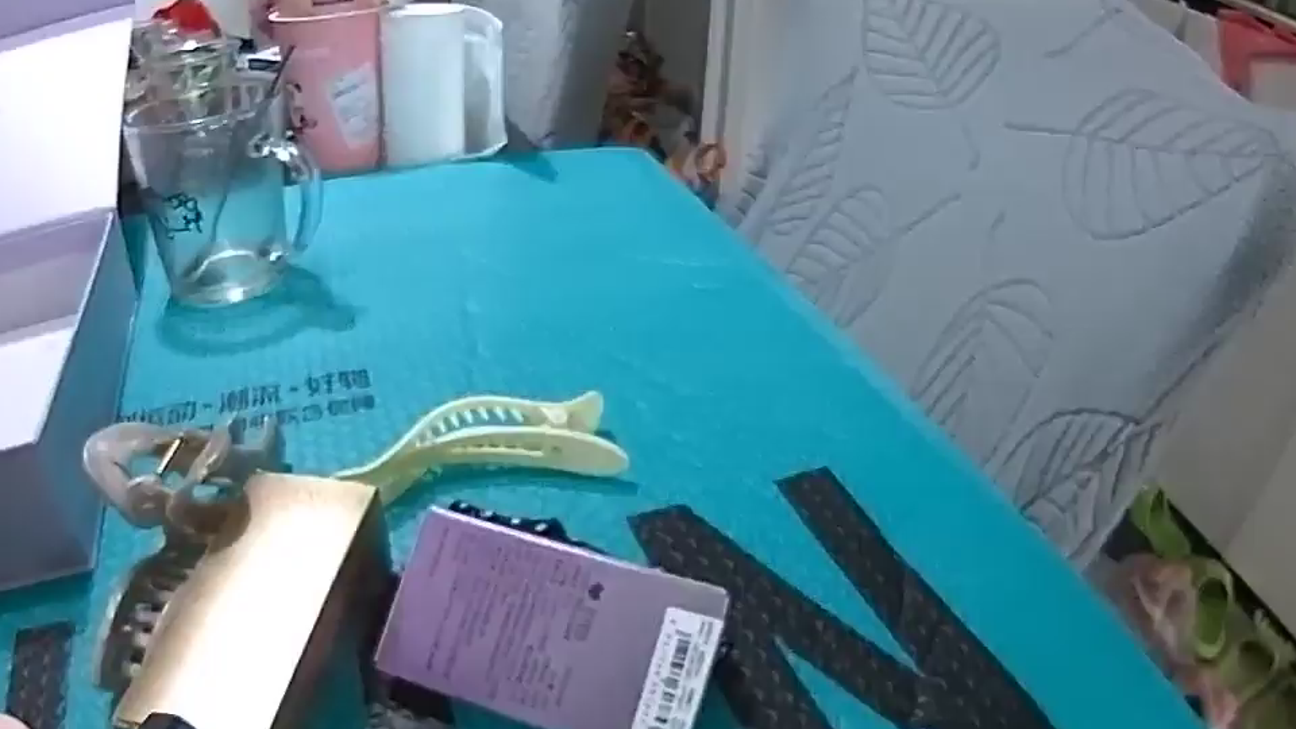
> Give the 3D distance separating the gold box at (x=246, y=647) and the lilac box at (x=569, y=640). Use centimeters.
That's roughly 8.5 cm.
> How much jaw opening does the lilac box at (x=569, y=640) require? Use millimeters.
Close to 49 mm.
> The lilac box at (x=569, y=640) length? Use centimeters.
Roughly 9.0 cm at its longest.
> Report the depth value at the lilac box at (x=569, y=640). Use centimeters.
Maybe 21.8 cm.
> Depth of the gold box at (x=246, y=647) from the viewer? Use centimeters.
Roughly 20.2 cm.
